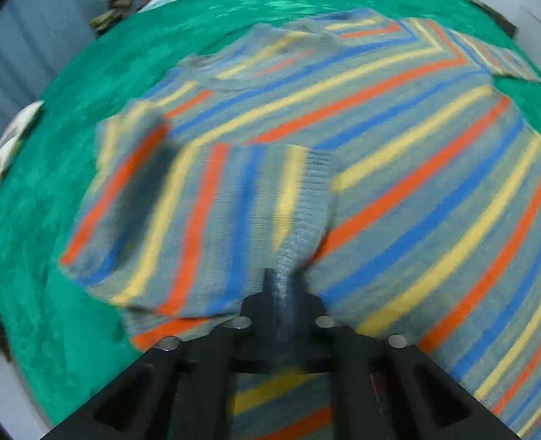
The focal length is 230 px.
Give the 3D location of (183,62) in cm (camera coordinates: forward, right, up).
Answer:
(21.2, -10.1, 18.0)

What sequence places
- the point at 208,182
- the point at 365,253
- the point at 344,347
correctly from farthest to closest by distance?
the point at 208,182
the point at 365,253
the point at 344,347

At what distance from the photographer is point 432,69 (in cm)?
14.2

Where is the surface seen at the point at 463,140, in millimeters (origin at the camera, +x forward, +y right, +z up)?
(116, 135, 56)

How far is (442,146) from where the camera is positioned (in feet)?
0.385

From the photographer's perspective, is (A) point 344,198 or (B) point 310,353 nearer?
(B) point 310,353

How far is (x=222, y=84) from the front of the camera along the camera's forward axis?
0.169 m

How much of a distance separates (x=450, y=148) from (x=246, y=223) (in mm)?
141

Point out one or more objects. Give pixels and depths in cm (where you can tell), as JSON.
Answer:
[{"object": "green floral bedspread", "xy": [47, 275]}, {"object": "folded-in sleeve", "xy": [191, 214], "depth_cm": 13.5}, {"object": "striped knitted sweater", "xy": [415, 176], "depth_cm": 11.4}]

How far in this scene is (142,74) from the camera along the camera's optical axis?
0.756 feet

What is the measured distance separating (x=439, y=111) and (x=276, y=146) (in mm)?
128

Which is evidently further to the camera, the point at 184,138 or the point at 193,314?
the point at 184,138

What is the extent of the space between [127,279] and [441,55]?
33.6cm

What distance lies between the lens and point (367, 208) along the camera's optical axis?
0.115 meters

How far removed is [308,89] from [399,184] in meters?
0.095

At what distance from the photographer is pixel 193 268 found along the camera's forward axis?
0.125m

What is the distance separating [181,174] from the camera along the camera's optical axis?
0.145 meters

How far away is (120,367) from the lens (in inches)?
4.17
